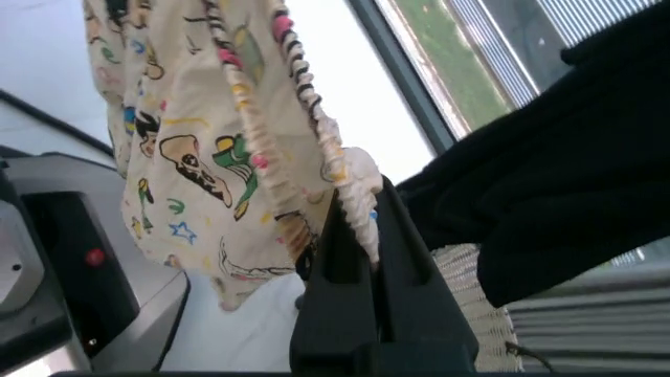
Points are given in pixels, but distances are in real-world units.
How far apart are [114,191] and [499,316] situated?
104.7cm

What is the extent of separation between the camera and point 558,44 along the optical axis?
1208 millimetres

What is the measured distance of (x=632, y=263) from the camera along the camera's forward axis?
1026 mm

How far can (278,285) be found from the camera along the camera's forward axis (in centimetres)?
104.2

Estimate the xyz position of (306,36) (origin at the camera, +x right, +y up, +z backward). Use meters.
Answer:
(-0.120, 0.683, -1.521)

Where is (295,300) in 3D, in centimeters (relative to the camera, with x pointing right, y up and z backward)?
(-11.3, -34.0, -103.1)

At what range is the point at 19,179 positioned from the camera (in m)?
0.608

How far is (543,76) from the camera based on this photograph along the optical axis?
1270mm

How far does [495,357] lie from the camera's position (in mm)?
994

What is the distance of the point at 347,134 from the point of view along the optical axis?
56.70 inches

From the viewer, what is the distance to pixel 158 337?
61.1 centimetres

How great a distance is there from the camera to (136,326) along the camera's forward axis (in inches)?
23.72

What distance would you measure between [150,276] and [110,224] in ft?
0.421

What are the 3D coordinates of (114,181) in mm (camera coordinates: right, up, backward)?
(-449, 13, -692)
